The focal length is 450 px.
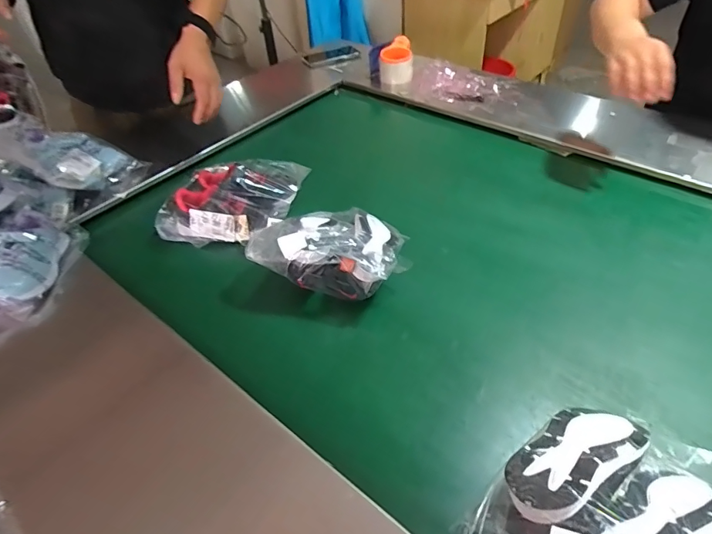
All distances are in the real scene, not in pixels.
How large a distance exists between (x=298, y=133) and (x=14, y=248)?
65.2 centimetres

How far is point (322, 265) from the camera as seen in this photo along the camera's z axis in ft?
2.049

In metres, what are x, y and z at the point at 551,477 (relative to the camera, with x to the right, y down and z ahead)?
(0.176, 0.189, 0.397)

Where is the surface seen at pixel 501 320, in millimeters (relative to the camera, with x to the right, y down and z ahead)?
(208, 76, 631)

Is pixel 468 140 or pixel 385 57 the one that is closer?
pixel 468 140

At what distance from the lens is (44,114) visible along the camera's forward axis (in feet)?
4.213

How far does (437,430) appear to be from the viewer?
527 millimetres

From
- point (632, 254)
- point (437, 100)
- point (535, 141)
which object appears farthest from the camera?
point (437, 100)

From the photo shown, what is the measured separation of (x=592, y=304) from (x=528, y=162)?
36.8cm

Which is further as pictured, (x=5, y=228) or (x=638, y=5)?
(x=638, y=5)

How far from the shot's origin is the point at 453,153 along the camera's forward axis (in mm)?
940

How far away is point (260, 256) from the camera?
25.53 inches

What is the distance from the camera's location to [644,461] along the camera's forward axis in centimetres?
45.4

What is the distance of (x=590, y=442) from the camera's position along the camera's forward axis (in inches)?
17.13

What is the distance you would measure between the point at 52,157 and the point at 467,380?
0.795 m

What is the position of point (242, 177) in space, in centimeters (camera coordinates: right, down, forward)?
(-20.7, -16.4, 83.2)

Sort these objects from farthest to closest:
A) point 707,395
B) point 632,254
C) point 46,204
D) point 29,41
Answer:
point 29,41
point 46,204
point 632,254
point 707,395

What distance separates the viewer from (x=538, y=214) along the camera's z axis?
2.584ft

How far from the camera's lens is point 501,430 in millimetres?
520

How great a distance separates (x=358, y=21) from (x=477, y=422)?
7.090ft

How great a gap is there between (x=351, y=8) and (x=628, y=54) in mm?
1767

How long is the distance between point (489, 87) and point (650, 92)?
0.441 metres

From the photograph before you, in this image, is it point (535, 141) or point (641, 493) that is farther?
point (535, 141)
